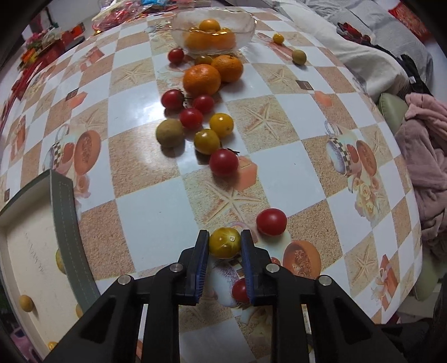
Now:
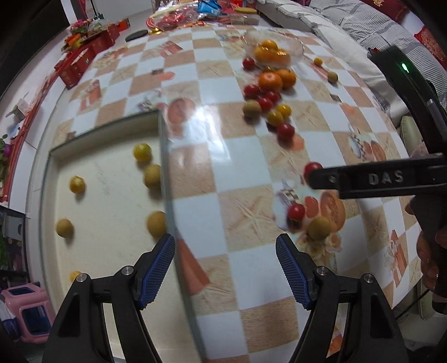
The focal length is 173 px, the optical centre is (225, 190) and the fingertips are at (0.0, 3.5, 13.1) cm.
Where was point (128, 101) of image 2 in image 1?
[43, 144]
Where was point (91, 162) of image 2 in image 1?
[22, 233]
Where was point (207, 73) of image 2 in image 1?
[122, 84]
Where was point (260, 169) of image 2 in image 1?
[187, 234]
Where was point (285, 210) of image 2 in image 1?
[231, 283]
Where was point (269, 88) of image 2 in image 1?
[199, 89]
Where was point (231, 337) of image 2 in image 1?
out of view
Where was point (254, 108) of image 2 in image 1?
[166, 132]
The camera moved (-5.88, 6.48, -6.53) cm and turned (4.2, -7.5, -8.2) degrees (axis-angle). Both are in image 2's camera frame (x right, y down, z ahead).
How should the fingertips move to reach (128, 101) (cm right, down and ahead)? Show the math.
In image 1: (43, 144)
Lens distortion: too large to triangulate
Depth by eye ≈ 23.0 cm
Right of the camera ≈ -16.4 cm
Down from the camera ≈ -15.2 cm
From the fingertips = (right, down, depth) − fingertips = (-16.4, -15.2, 23.0) − (0.0, 3.5, 13.1) = (-16.4, -18.7, 9.9) cm
Would closing now pinch that exact spot? no
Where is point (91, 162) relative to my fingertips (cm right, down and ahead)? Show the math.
In image 1: (22, 233)
Lens distortion: too large to triangulate
Depth by eye ≈ 18.9 cm
Right of the camera ≈ -19.0 cm
Down from the camera ≈ -4.0 cm
From the fingertips = (right, down, depth) − fingertips = (-19.0, -4.0, 18.9) − (0.0, 3.5, 13.1) = (-19.0, -7.5, 5.8) cm
Would closing now pinch that exact spot? no
